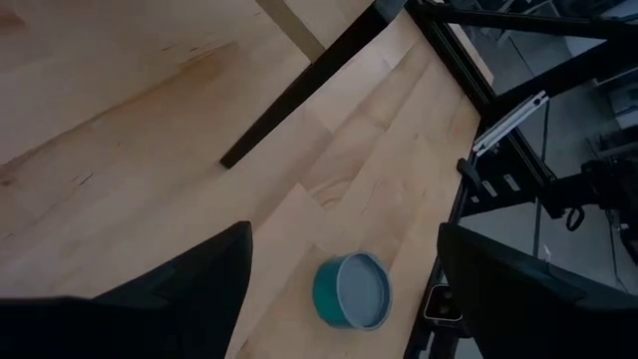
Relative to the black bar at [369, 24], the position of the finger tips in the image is lower.
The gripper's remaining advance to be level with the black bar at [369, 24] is 2 in.
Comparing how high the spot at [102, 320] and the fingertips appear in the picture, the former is lower.
